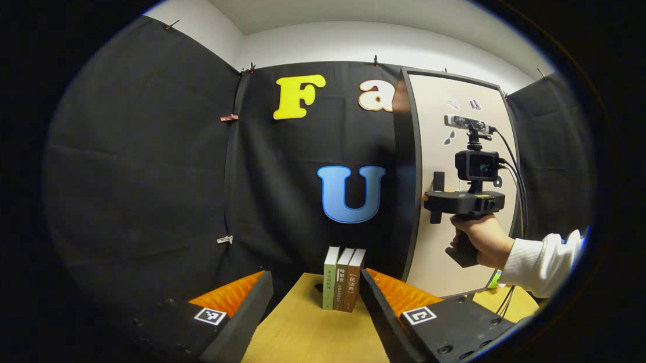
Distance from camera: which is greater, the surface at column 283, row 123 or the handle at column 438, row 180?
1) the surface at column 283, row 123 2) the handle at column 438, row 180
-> 1) the surface at column 283, row 123
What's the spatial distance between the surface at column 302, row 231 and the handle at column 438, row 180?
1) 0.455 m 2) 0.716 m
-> 2) 0.716 m
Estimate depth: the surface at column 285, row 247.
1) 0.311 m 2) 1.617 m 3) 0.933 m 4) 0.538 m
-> 3) 0.933 m
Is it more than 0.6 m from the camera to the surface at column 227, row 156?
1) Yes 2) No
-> 1) Yes
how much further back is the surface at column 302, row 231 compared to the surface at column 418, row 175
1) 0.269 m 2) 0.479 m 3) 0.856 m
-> 2) 0.479 m
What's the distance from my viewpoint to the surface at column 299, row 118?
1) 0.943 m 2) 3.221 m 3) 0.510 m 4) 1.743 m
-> 1) 0.943 m
